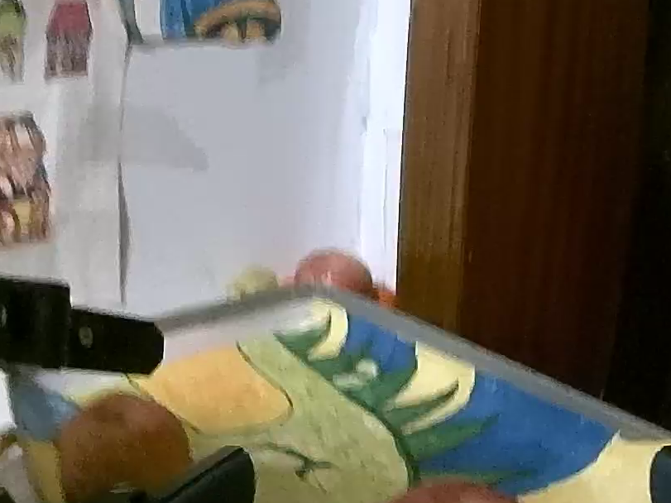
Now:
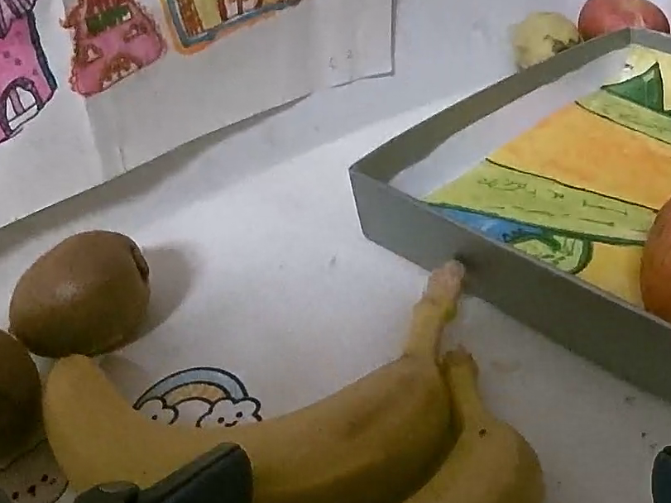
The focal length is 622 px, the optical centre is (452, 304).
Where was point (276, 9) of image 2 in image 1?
[27, 241]
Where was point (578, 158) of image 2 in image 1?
[188, 385]
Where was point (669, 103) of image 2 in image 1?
[319, 353]
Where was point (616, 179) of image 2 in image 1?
[197, 404]
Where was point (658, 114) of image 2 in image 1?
[296, 360]
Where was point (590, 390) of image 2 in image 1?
out of view
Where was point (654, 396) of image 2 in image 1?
out of view
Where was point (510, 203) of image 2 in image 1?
hidden
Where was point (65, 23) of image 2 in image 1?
out of view
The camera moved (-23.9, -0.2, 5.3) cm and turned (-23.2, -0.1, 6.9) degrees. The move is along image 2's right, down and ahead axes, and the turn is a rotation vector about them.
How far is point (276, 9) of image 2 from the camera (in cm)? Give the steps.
Match in image 1: (27, 241)
Lens distortion: too large to triangulate
Estimated depth: about 29.2 cm
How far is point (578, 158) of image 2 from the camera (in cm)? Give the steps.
Match in image 1: (188, 385)
Lens distortion: too large to triangulate
Estimated depth: about 31.8 cm
